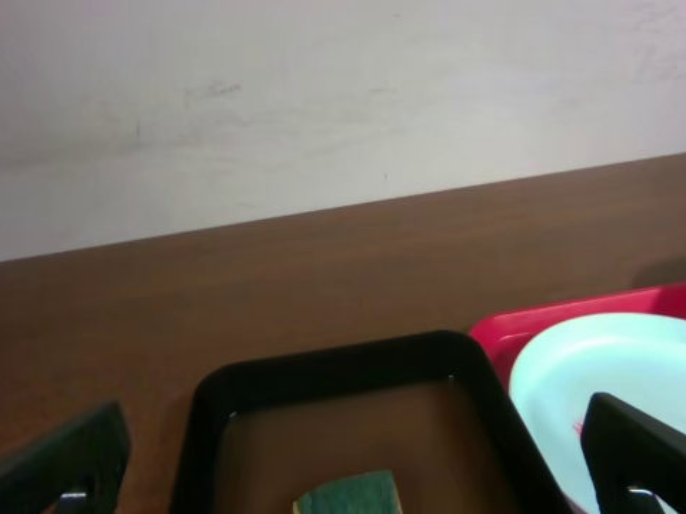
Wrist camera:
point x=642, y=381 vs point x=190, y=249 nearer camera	point x=642, y=381
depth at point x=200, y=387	29.6 centimetres
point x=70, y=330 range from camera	45.2 centimetres
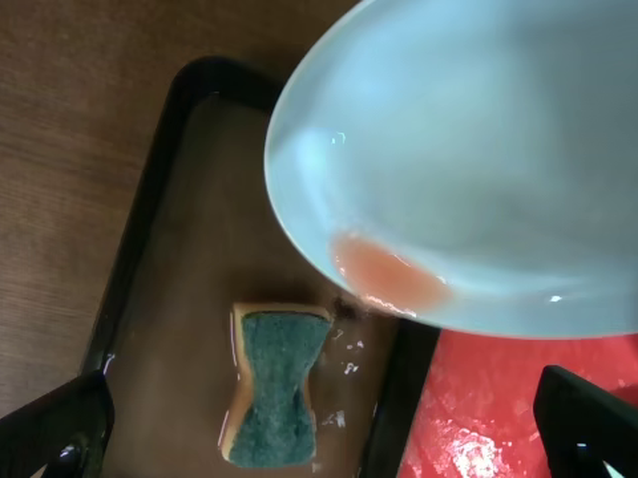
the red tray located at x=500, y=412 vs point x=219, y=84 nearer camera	point x=219, y=84
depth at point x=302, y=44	27.3 centimetres
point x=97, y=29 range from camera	24.3 centimetres
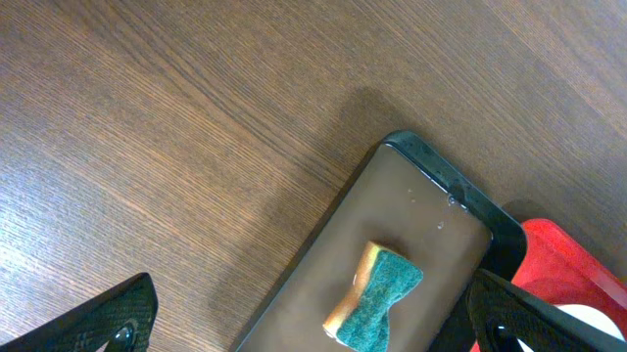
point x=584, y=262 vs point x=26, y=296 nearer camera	point x=26, y=296
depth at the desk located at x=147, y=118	26.0 centimetres
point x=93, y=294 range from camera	25.0 centimetres
